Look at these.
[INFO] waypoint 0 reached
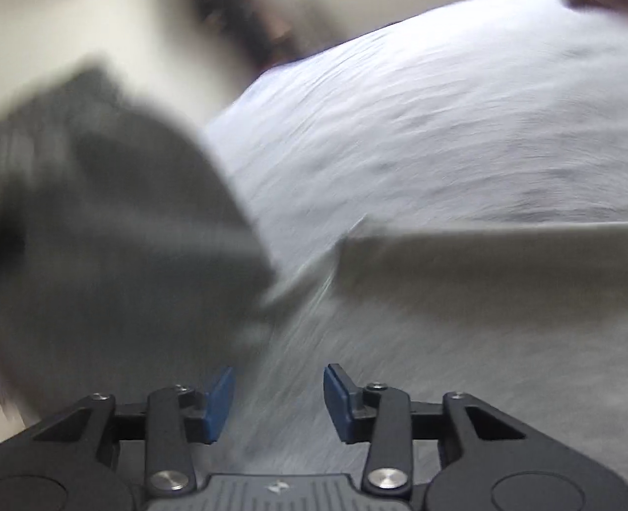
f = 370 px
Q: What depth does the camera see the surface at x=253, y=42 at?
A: About 2.38 m
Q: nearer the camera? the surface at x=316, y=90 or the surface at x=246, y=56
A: The surface at x=316, y=90
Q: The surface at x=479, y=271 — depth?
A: About 0.22 m
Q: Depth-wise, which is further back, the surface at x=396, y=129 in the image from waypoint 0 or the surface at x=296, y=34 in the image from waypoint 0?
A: The surface at x=296, y=34 in the image from waypoint 0
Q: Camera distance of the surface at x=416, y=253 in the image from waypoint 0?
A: About 0.25 m
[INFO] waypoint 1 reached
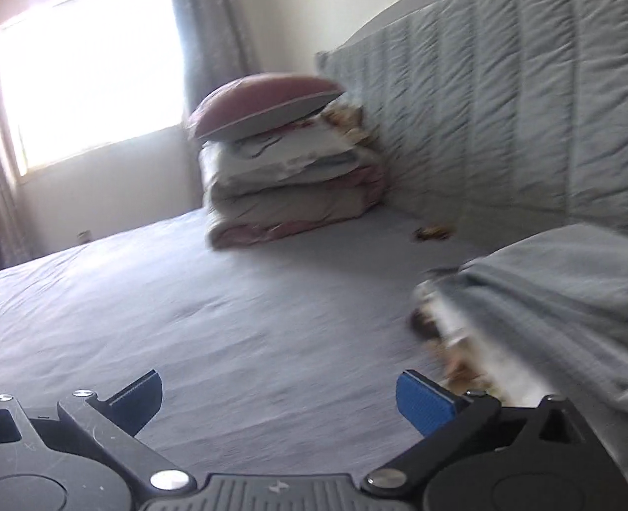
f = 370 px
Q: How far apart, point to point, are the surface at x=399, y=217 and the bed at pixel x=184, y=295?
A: About 0.61 m
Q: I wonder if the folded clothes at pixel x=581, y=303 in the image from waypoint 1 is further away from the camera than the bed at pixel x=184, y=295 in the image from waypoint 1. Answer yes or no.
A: No
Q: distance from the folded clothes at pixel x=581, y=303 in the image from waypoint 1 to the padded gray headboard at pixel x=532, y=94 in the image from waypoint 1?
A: About 0.48 m
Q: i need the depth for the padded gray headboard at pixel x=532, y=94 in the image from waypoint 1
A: About 0.56 m
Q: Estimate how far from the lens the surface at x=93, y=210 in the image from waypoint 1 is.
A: About 2.38 m
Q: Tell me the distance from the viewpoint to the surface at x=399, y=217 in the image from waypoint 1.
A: About 1.02 m
